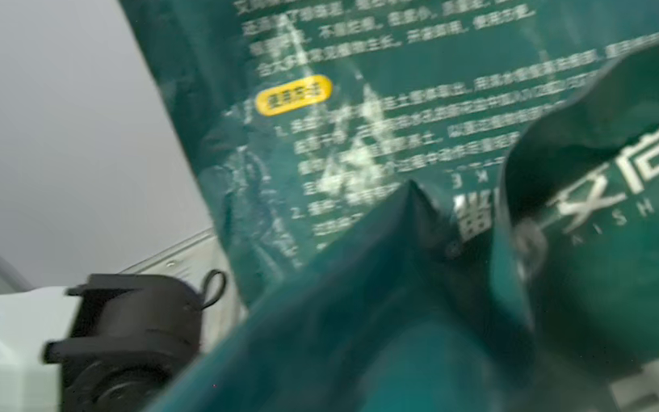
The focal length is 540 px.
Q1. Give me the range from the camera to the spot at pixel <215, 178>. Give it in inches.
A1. I'd say 8.8 in.

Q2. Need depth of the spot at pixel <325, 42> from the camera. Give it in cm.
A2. Its depth is about 20.2 cm.

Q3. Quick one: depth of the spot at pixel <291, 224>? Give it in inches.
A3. The spot at pixel <291, 224> sits about 8.6 in away.

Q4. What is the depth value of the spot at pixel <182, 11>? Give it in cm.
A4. It's about 20.1 cm away.

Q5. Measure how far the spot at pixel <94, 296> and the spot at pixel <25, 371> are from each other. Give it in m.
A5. Estimated: 0.051 m.

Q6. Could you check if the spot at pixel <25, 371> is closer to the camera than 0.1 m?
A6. No

